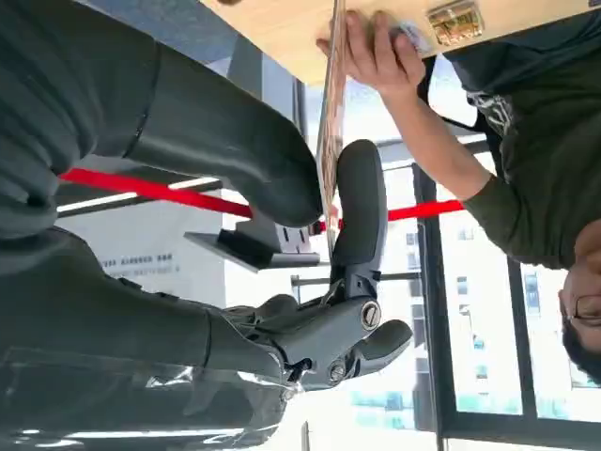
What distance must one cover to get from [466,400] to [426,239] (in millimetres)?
1260

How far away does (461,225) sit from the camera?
10.175 ft

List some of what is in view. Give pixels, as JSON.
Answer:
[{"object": "thin card", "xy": [328, 113]}]

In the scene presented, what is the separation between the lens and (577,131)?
698 mm

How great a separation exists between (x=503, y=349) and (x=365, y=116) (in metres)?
1.972

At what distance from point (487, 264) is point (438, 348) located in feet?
2.460

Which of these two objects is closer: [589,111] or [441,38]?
[441,38]

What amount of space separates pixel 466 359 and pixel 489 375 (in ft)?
0.642

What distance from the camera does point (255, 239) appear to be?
1272mm

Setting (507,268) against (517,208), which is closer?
(517,208)

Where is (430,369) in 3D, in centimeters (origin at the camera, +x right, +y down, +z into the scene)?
(100.4, 111.2, 303.3)

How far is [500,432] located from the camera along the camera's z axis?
9.092 feet

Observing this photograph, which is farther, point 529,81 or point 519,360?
point 519,360

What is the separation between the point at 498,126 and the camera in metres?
0.928

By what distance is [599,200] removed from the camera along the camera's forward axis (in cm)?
66.7

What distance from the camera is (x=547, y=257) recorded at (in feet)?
2.419

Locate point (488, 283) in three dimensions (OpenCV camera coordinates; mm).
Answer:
(1428, 439, 2947)

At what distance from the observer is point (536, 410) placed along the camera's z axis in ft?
8.793
